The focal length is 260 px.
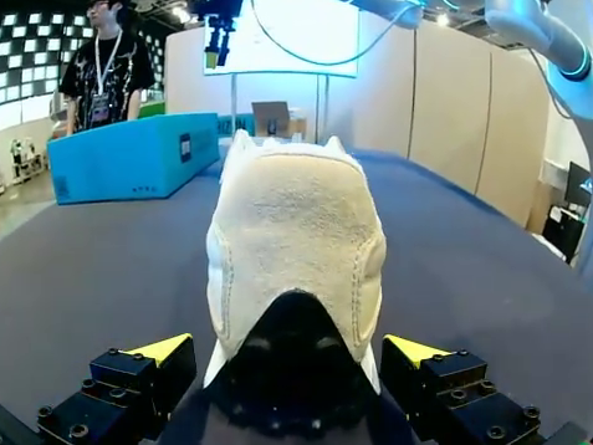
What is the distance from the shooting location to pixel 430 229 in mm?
327

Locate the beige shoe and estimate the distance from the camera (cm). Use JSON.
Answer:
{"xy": [295, 235], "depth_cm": 7.5}

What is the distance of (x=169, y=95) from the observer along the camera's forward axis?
7.489ft

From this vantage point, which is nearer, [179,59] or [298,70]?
[298,70]

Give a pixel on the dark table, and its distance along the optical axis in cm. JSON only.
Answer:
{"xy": [82, 272], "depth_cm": 20.0}

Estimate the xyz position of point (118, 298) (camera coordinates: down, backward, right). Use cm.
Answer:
(6.1, -17.5, -14.8)

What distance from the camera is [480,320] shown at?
165 mm

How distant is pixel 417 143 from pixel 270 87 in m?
1.37

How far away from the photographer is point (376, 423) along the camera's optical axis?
100 millimetres

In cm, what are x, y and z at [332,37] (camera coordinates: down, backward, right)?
(-128.2, -148.2, 25.5)

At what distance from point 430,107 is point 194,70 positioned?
7.308ft

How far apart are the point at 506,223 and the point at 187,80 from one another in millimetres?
2760

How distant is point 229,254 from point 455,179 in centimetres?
257.1

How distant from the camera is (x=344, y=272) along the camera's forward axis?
0.255 feet

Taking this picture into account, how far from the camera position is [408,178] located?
602mm

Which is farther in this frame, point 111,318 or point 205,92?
point 205,92

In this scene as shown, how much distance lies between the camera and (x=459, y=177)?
6.878ft

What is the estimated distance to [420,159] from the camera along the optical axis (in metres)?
2.10

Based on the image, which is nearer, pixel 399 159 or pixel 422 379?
pixel 422 379
